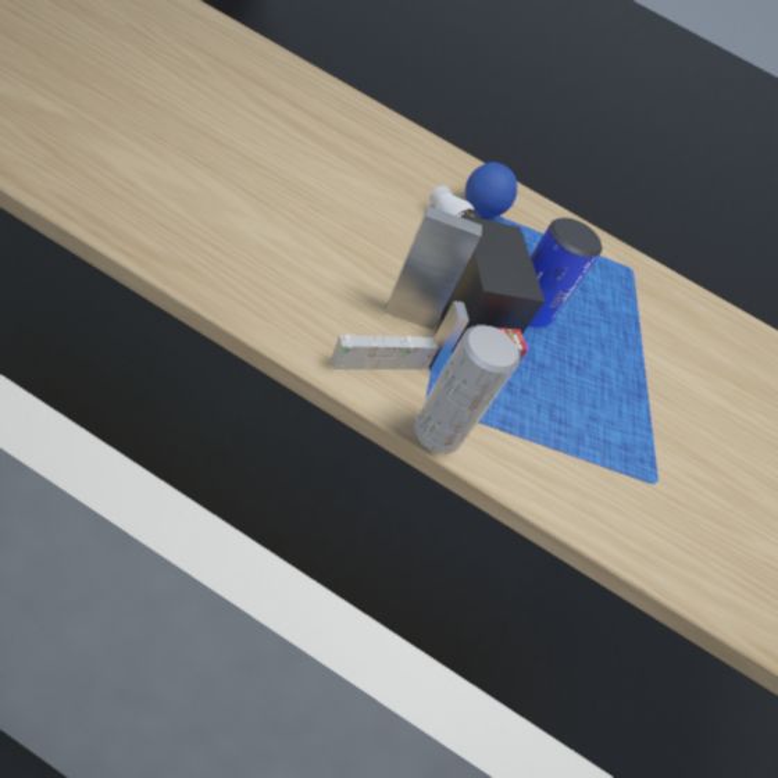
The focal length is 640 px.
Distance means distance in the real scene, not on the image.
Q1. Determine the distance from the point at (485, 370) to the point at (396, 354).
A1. About 14.9cm.

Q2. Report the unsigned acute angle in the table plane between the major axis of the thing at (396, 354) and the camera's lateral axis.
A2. About 14°.

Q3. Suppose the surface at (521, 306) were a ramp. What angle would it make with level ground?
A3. About 90°.

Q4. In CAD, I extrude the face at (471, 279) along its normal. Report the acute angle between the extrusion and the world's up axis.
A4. About 90°.

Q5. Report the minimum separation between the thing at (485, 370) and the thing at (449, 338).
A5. About 5.2cm.

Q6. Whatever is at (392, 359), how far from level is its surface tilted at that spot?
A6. About 90°.

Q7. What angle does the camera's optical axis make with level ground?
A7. About 48°.

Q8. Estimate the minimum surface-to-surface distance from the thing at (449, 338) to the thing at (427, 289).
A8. About 4.0cm.

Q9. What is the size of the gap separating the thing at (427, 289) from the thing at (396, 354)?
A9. About 5.0cm.

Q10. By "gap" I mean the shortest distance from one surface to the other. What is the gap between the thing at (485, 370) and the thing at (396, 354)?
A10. About 5.5cm.

